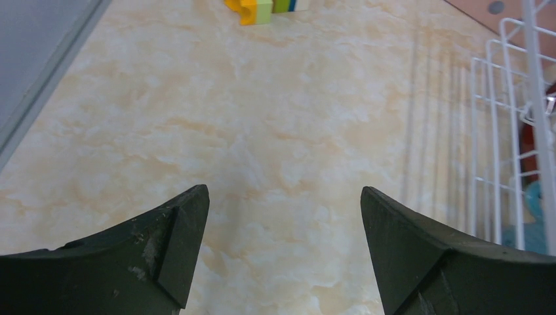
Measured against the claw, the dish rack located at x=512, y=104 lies right.
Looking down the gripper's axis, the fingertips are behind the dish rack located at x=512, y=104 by 8.5 in.
